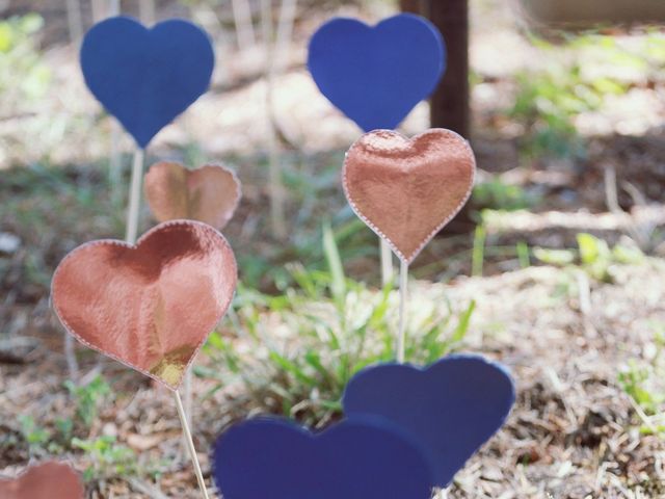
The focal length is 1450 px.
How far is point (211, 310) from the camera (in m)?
0.873
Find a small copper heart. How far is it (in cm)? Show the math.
Pixel: (149, 295)
Endpoints: (57, 314), (236, 277)
Span in the image = √((236 - 57)² + (314 - 277)²) = 183 px
Actual span ≈ 11.0 cm
Depth = focal length × actual span / span in the image = 1450 × 11.0 / 183 = 87.2 cm
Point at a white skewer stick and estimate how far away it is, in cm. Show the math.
Pixel: (402, 310)
Endpoints: (400, 363), (403, 262)
Span in the image = √((403 - 400)² + (363 - 262)²) = 101 px
Actual span ≈ 6.7 cm
Depth = focal length × actual span / span in the image = 1450 × 6.7 / 101 = 96.2 cm
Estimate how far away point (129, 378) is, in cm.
130.1
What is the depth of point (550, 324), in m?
1.303
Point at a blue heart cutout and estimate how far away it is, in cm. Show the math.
Pixel: (436, 404)
Endpoints: (345, 394), (507, 415)
Span in the image = √((507 - 345)² + (415 - 394)²) = 163 px
Actual span ≈ 9.6 cm
Depth = focal length × actual span / span in the image = 1450 × 9.6 / 163 = 85.4 cm
